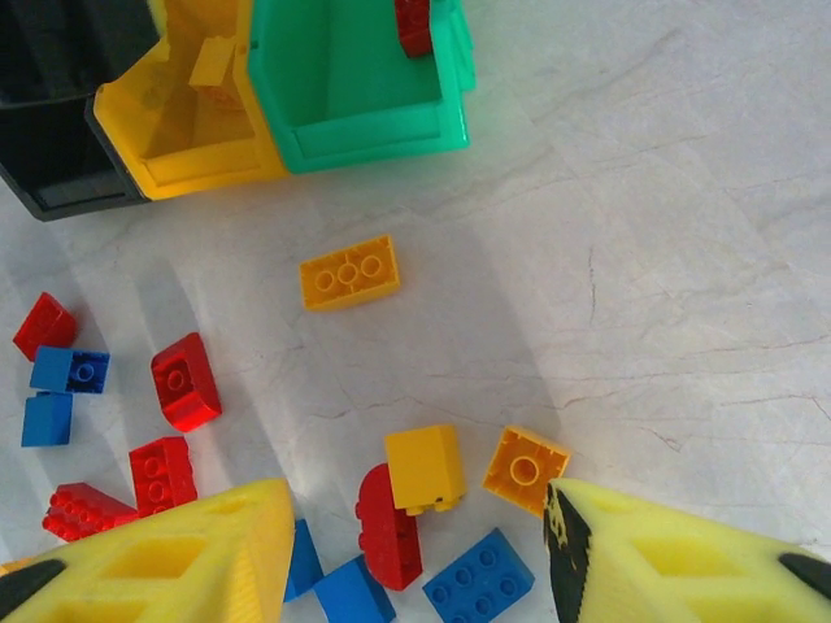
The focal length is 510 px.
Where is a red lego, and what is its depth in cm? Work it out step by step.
Position in the image: (387, 539)
Endpoints: (378, 465), (395, 589)
Size in pixels = sqrt((395 - 378)^2 + (589 - 465)^2) = 125 px
True size ≈ 6.2 cm
Distance from the camera = focal length * true size / size in pixels = 510 * 6.2 / 125 = 25.3 cm
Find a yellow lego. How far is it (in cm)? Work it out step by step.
Position in the image: (359, 273)
Endpoints: (302, 292), (395, 262)
Size in pixels = sqrt((395 - 302)^2 + (292 - 262)^2) = 98 px
True size ≈ 6.3 cm
Distance from the camera = focal length * true size / size in pixels = 510 * 6.3 / 98 = 32.8 cm
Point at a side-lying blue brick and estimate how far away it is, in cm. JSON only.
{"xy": [488, 578], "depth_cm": 25.5}
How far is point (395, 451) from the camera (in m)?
0.271
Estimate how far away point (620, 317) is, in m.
0.275
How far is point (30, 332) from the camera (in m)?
0.404
